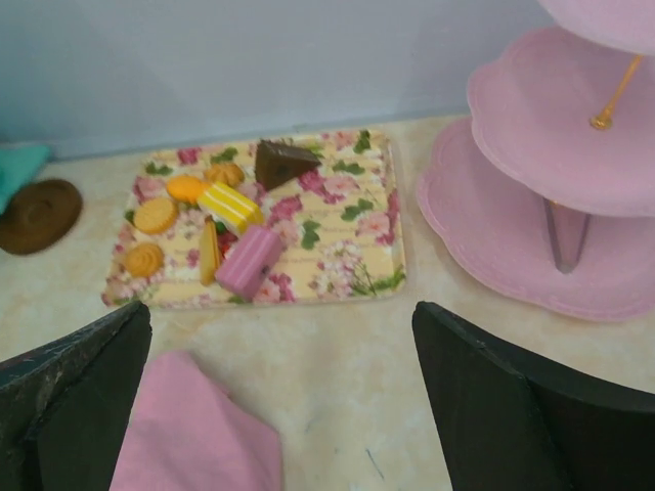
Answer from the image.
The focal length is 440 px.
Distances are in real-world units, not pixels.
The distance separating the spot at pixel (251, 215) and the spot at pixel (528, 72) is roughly 27.6 cm.
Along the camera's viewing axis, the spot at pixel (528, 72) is 38.1 cm out.
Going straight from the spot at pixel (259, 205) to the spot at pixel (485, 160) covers 24.7 cm.
